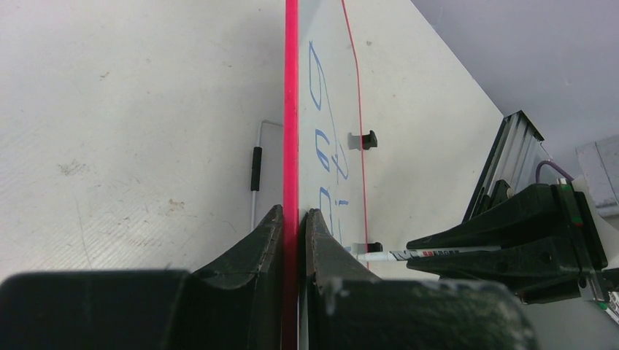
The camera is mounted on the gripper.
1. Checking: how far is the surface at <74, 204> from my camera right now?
It's roughly 28.8 centimeters from the lens.
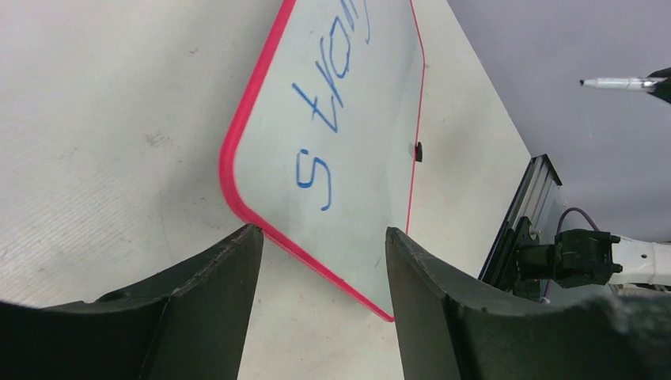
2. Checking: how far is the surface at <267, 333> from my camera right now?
It's roughly 33.9 centimeters from the lens.
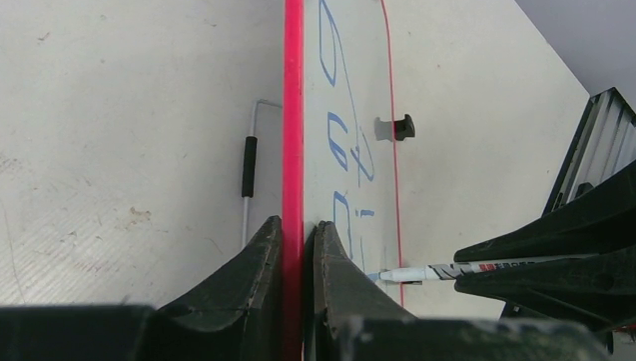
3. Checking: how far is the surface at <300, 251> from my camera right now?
It's roughly 12.2 centimeters from the lens.
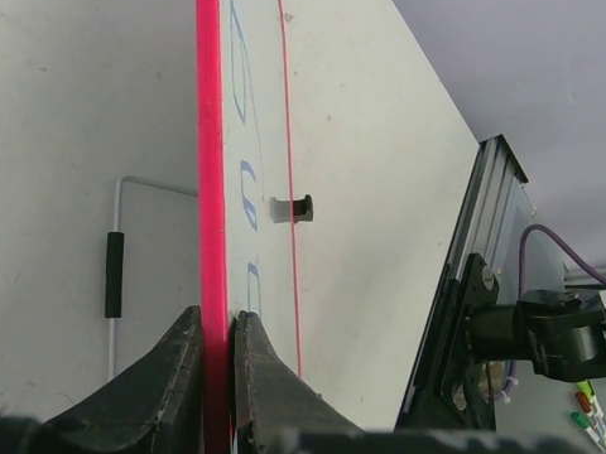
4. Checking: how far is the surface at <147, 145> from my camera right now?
It's roughly 36.8 centimeters from the lens.
